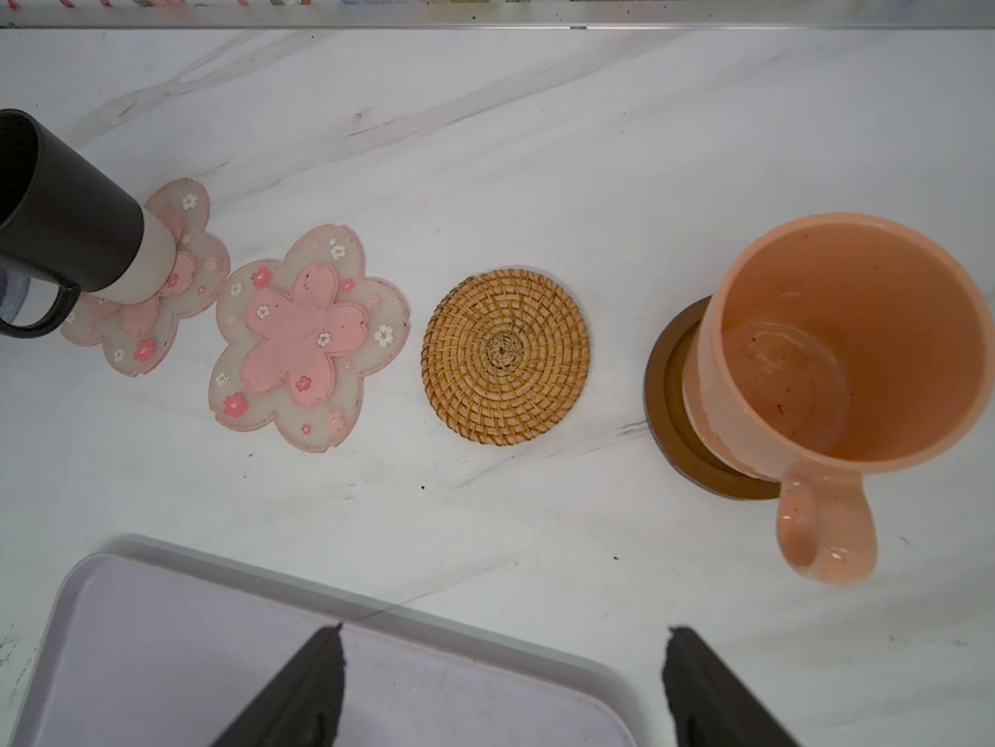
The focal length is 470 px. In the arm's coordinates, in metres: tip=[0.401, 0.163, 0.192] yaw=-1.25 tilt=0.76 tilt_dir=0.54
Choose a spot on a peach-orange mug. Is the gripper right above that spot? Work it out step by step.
Peach-orange mug: at (853, 336)
Spot straight below the gripper: (567, 585)
Error right in the picture ≈ 0.139 m
Error up in the picture ≈ 0.111 m
Picture right, in the arm's axes = (cos(yaw), sin(yaw)) = (cos(-1.25), sin(-1.25)) = (0.315, -0.949)
Picture up, in the arm's axes = (-sin(yaw), cos(yaw)) = (0.949, 0.315)
Move = error right × picture right + error up × picture up = 0.139 × (0.315, -0.949) + 0.111 × (0.949, 0.315) = (0.149, -0.097) m
Goal = tip + move = (0.401, 0.163) + (0.149, -0.097) = (0.550, 0.066) m
Length of the move = √(0.149² + (-0.097)²) = 0.178 m
Lined up (within 0.02 m)? 0.178 ≥ 0.02, so no
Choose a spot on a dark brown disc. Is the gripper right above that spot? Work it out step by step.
Dark brown disc: at (670, 401)
Spot straight below the gripper: (567, 585)
Error right in the picture ≈ 0.059 m
Error up in the picture ≈ 0.093 m
Picture right, in the arm's axes = (cos(yaw), sin(yaw)) = (cos(-1.25), sin(-1.25)) = (0.315, -0.949)
Picture up, in the arm's axes = (-sin(yaw), cos(yaw)) = (0.949, 0.315)
Move = error right × picture right + error up × picture up = 0.059 × (0.315, -0.949) + 0.093 × (0.949, 0.315) = (0.107, -0.027) m
Goal = tip + move = (0.401, 0.163) + (0.107, -0.027) = (0.508, 0.136) m
Length of the move = √(0.107² + (-0.027)²) = 0.110 m
Lined up (within 0.02 m)? 0.110 ≥ 0.02, so no
